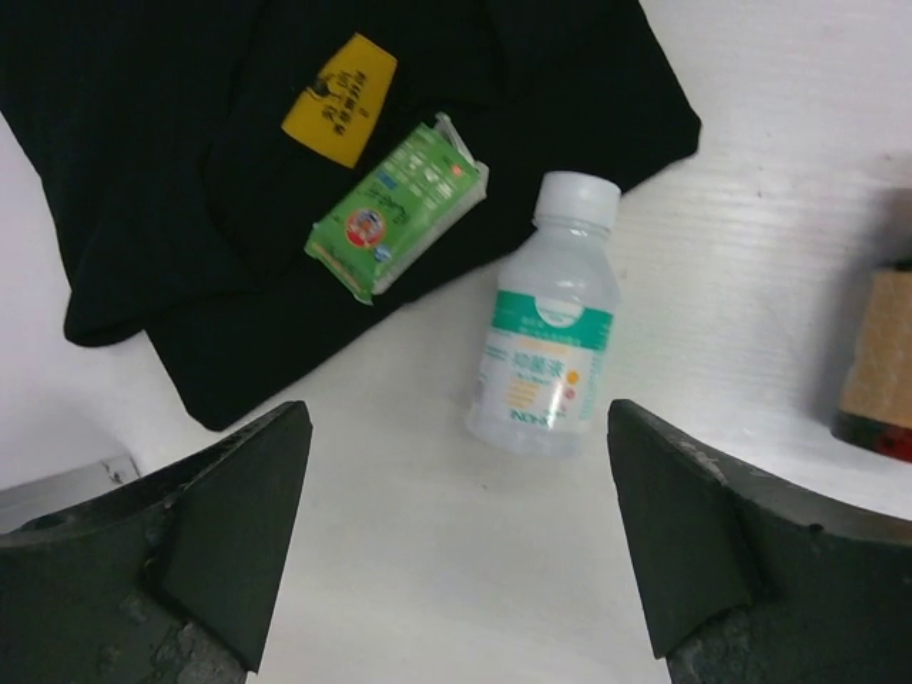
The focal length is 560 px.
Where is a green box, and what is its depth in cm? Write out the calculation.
Position in the image: (396, 207)
Opposite edges: (333, 274), (466, 146)
Span in pixels = √((466 - 333)² + (274 - 146)²) = 185 px
Real span ≈ 6.9 cm
Depth = focal length × real span / span in pixels = 560 × 6.9 / 185 = 20.9 cm
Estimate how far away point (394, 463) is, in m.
0.25
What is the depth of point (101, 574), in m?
0.06
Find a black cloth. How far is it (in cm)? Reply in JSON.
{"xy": [214, 171], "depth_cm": 22.2}
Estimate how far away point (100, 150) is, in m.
0.24
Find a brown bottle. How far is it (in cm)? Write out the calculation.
Position in the image: (877, 371)
Opposite edges: (872, 275), (872, 451)
Span in pixels = 451 - 275 = 176 px
Real span ≈ 5.9 cm
Depth = focal length × real span / span in pixels = 560 × 5.9 / 176 = 18.8 cm
